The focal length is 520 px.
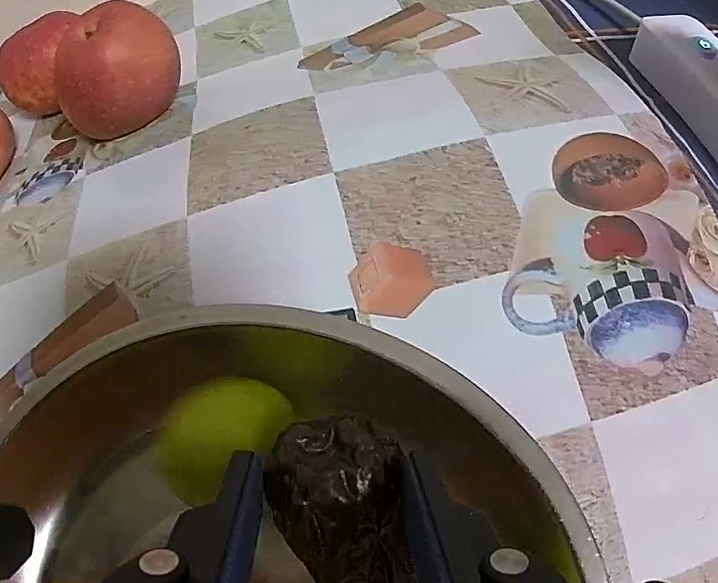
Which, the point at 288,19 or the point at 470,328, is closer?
the point at 470,328

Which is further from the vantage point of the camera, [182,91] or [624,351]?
[182,91]

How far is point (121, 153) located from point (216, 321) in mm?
155

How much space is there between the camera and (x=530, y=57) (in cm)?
24.8

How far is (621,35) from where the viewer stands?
255mm

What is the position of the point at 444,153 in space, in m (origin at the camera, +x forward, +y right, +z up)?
(0.210, 0.036, 0.058)

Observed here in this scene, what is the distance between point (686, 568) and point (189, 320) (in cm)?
19.1

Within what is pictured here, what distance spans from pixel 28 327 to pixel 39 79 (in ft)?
0.574

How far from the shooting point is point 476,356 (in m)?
0.176

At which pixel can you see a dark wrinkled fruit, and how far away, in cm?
(341,525), 10.7 cm

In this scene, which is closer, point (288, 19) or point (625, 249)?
point (625, 249)

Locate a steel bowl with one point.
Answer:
(505, 420)

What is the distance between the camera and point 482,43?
26.2 centimetres

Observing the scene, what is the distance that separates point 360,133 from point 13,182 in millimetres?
229

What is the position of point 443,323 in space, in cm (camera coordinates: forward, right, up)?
(18.3, 3.0, -1.1)

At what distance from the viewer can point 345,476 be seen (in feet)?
0.357

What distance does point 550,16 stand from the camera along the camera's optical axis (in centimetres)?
26.8

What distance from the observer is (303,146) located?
0.225 metres

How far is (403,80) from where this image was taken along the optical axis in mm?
244
